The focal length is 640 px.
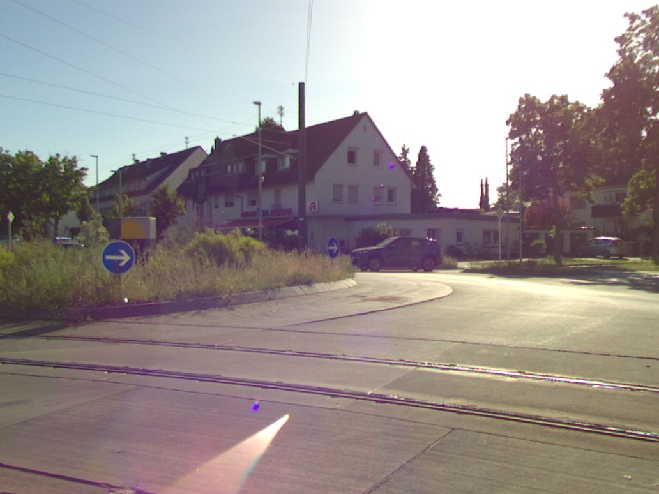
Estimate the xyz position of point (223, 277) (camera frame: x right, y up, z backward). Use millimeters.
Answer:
(-2050, -570, -12379)

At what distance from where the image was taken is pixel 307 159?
4780 cm

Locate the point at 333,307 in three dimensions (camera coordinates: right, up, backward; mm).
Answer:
(78, -1023, -11181)

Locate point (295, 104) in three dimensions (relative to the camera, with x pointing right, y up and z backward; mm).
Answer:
(-2031, 8539, -38994)

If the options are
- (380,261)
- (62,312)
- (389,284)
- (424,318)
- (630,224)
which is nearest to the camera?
(424,318)

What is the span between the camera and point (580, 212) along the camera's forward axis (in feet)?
224

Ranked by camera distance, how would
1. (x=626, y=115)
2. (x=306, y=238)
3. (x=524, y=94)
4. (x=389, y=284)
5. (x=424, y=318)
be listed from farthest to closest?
(x=306, y=238)
(x=524, y=94)
(x=626, y=115)
(x=389, y=284)
(x=424, y=318)

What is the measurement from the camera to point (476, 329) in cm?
888

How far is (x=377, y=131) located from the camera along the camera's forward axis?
159 ft

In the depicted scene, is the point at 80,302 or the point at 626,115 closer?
the point at 80,302

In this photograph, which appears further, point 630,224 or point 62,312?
point 630,224

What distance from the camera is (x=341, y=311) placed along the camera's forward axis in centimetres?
1070

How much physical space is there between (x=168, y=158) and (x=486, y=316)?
239 ft

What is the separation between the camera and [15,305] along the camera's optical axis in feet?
36.1

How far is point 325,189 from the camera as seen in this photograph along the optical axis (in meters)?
46.2

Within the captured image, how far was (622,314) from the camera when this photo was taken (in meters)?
10.2

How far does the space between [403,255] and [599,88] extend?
1465 centimetres

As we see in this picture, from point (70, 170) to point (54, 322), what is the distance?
204ft

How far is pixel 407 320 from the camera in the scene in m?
9.72

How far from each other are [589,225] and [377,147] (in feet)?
100

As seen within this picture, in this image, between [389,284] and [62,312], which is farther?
[389,284]

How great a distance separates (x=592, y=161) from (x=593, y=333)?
31.2 m

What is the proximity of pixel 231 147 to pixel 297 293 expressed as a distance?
52924 millimetres
